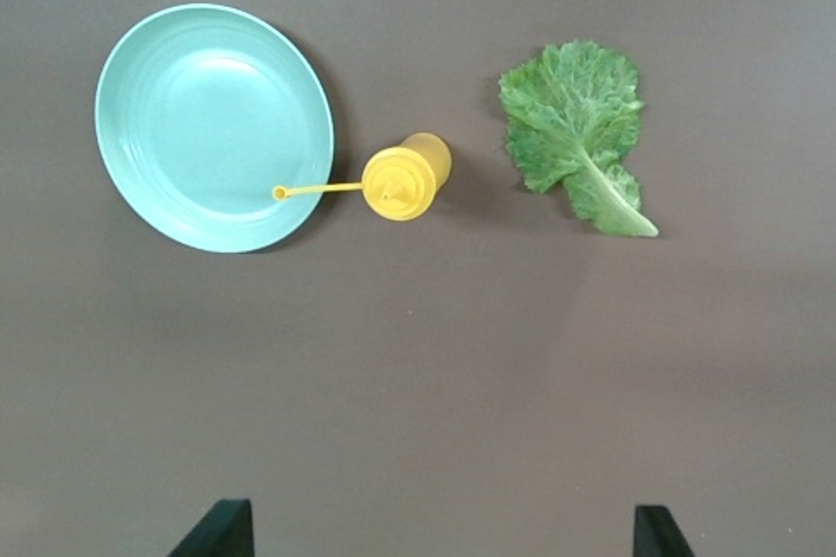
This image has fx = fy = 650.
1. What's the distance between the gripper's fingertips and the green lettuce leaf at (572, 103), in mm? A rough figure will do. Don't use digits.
Four hundred sixteen millimetres
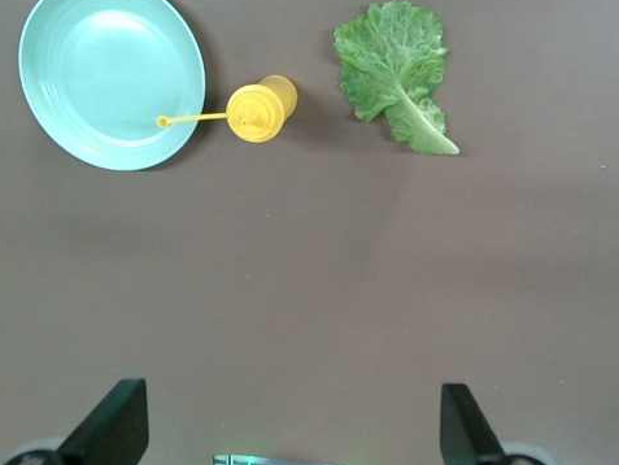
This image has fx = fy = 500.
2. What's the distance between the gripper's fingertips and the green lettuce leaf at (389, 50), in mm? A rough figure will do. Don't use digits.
Four hundred seventeen millimetres
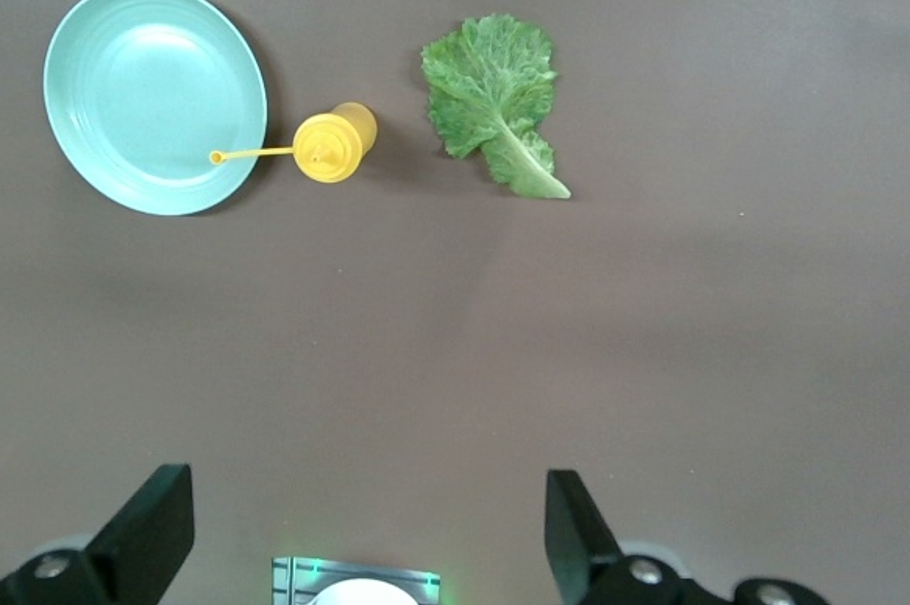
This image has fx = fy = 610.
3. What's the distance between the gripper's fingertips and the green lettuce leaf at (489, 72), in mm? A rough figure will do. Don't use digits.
Four hundred twenty millimetres
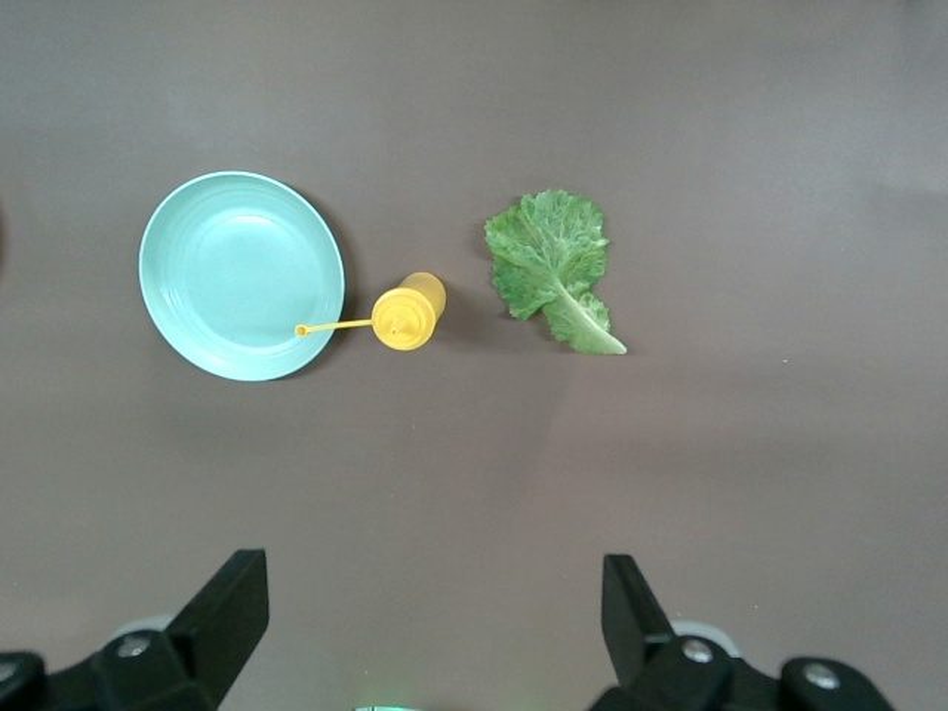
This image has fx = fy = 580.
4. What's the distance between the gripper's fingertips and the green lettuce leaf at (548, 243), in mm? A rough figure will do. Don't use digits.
Four hundred fourteen millimetres
